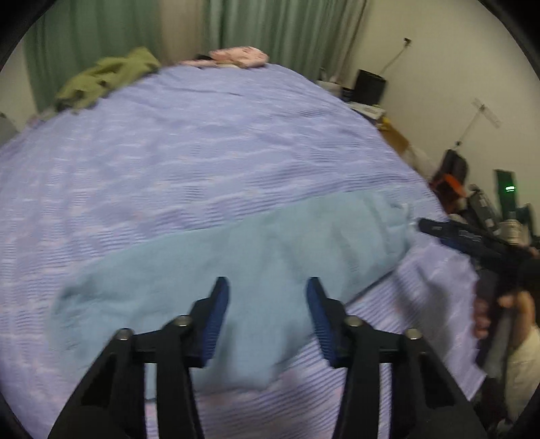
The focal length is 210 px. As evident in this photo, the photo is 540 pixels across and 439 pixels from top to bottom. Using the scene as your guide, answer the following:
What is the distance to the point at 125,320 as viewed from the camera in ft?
0.506

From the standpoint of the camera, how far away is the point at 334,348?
65 millimetres

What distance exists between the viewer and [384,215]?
26.2 centimetres

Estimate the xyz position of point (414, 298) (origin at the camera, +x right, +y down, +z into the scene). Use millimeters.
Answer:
(228, 107, 249)

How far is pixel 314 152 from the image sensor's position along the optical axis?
0.391 metres

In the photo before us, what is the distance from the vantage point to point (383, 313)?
0.230 meters

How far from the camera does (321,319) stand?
0.286 ft

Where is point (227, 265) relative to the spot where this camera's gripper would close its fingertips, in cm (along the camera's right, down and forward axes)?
(-3.9, 0.1, 7.2)

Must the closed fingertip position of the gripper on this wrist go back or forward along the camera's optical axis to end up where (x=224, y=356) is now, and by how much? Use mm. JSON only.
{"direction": "forward", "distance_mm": 25}

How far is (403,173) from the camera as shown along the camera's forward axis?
1.470ft

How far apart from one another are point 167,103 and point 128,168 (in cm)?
29.4

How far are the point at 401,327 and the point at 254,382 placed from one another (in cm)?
20.8

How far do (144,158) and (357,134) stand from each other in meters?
0.532

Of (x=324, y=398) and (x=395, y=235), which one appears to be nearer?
(x=324, y=398)

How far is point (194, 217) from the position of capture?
0.266m

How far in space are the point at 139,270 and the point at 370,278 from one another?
0.859 feet

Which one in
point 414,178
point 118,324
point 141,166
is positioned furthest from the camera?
point 414,178

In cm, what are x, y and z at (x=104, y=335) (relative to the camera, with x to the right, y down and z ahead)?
(-16.6, 10.8, 14.0)

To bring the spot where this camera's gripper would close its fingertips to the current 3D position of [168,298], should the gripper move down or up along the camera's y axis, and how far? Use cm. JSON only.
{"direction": "down", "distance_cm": 3.2}

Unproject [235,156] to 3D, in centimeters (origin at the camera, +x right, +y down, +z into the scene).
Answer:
(-5.6, -12.6, 34.4)

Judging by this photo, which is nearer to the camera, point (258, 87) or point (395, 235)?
point (395, 235)

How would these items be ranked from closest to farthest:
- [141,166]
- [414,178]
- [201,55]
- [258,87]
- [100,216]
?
[100,216] < [141,166] < [414,178] < [258,87] < [201,55]

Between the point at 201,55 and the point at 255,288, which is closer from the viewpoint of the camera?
the point at 255,288

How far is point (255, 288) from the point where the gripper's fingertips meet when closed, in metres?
0.068

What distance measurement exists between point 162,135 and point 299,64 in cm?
193.9

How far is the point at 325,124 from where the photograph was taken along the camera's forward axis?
49.0 centimetres

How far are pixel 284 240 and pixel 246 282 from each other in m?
0.061
